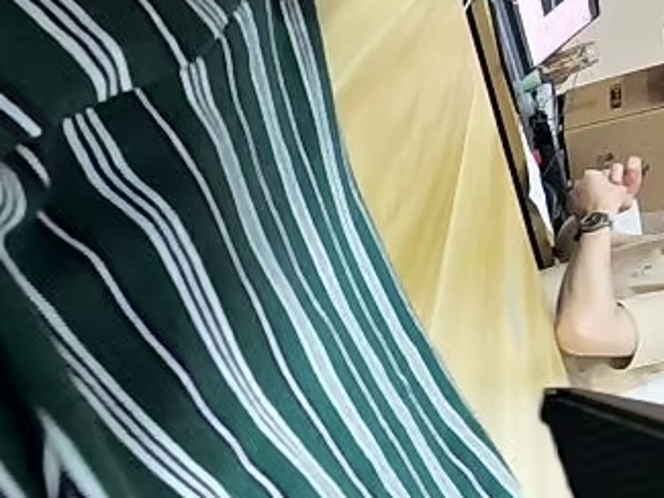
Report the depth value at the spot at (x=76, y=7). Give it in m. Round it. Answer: Around 0.11 meters.
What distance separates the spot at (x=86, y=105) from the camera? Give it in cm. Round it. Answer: The depth is 11 centimeters.
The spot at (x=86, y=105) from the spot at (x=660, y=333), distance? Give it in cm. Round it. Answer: The distance is about 104 centimeters.
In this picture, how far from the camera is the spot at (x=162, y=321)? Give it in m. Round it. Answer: Roughly 0.13 meters from the viewpoint.
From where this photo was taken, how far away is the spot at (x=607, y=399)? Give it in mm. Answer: Looks like 84 millimeters.
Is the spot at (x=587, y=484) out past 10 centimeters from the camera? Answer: no
